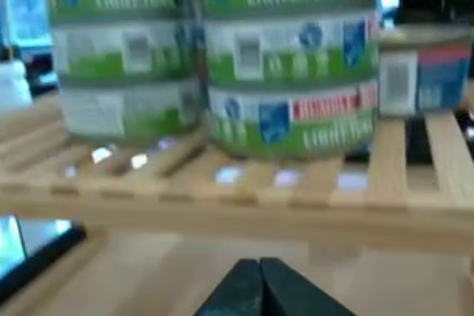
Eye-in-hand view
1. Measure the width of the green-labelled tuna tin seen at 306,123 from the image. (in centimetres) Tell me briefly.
About 2.9 cm across.
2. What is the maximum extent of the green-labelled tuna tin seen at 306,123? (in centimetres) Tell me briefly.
8.2 cm.
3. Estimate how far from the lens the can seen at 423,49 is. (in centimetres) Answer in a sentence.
I'd estimate 28.6 cm.
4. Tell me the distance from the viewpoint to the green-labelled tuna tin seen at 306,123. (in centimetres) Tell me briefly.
Maybe 23.8 cm.
